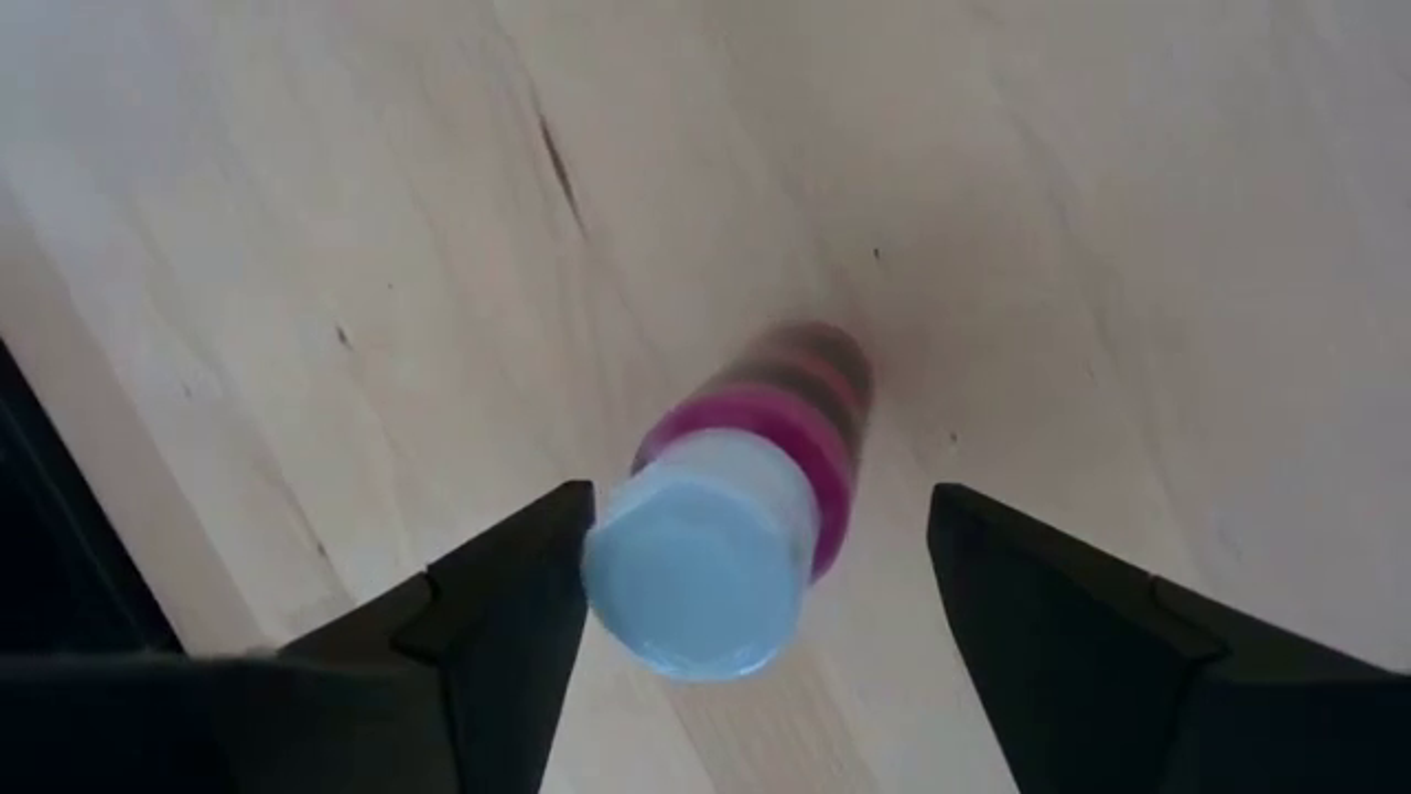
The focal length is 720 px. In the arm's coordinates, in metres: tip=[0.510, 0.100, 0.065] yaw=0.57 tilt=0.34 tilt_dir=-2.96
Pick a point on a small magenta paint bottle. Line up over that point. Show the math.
Small magenta paint bottle: pixel (713, 543)
Going straight down, the gripper lands at: (771, 514)
Offset right in the image ≈ -0.001 m
Offset up in the image ≈ 0.008 m, ignoring height (the point only appears below the landing spot because of the viewpoint)
Image right, in the arm's axes = (cos(yaw), sin(yaw)) = (cos(0.57), sin(0.57)) = (0.842, 0.540)
Image up, in the arm's axes = (-sin(yaw), cos(yaw)) = (-0.540, 0.842)
Move = offset right × image right + offset up × image up = -0.001 × (0.842, 0.540) + 0.008 × (-0.540, 0.842) = (-0.005, 0.006) m
Target = tip + move = (0.510, 0.100) + (-0.005, 0.006) = (0.505, 0.106) m
Distance to move = √((-0.005)² + 0.006²) = 0.008 m
Lined up already (within 0.02 m)? 0.008 < 0.02, so yes
